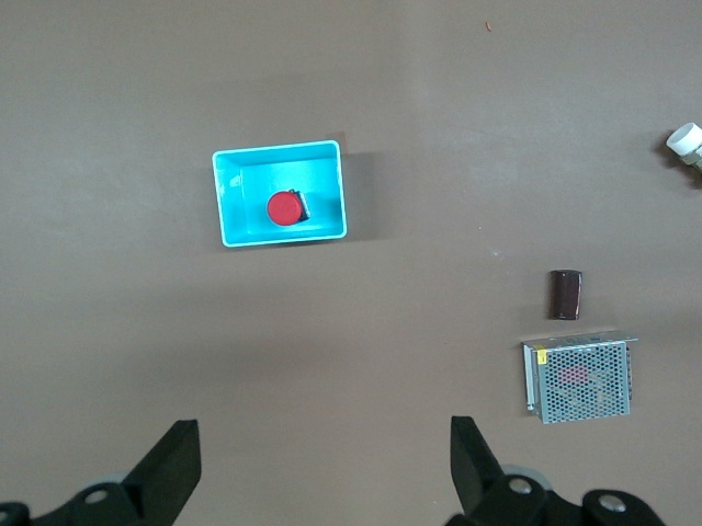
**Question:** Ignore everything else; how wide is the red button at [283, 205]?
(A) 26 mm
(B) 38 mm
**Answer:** B

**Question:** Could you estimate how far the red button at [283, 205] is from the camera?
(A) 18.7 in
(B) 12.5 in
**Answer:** A

